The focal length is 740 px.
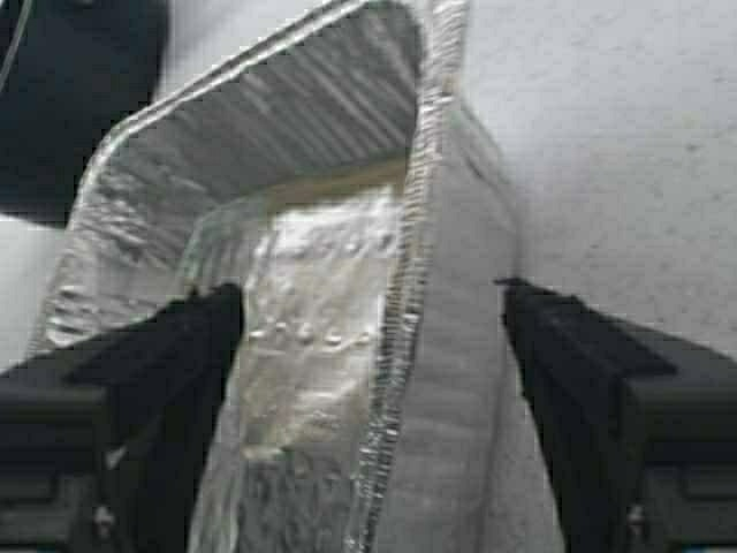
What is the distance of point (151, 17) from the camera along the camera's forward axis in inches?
20.75

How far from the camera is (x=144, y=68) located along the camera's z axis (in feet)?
1.719

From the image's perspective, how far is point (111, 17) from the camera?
0.513 metres

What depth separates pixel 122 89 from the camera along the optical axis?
517 mm

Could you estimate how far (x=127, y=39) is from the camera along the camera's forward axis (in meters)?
0.518

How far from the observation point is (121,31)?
516 mm

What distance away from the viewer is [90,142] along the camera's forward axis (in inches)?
20.61

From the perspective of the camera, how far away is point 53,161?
521 millimetres
